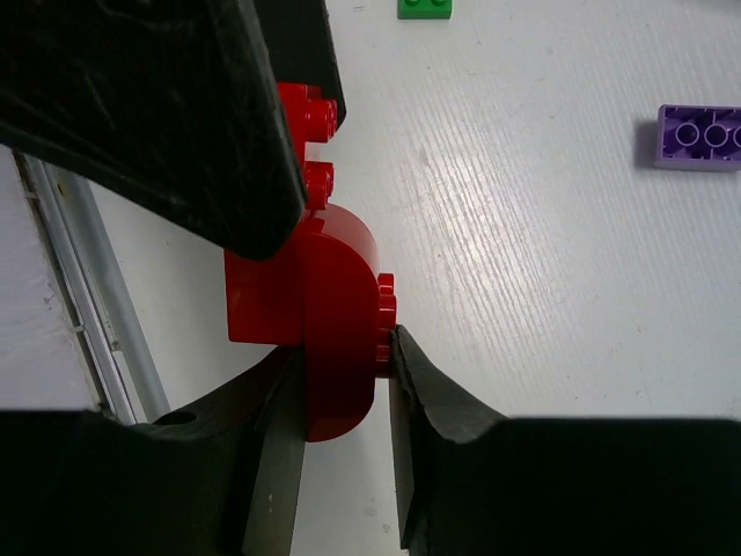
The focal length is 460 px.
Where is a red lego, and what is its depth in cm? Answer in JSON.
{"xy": [320, 295], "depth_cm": 11.5}
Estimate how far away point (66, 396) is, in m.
0.292
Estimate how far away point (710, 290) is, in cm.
27.8
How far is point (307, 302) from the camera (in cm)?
11.5
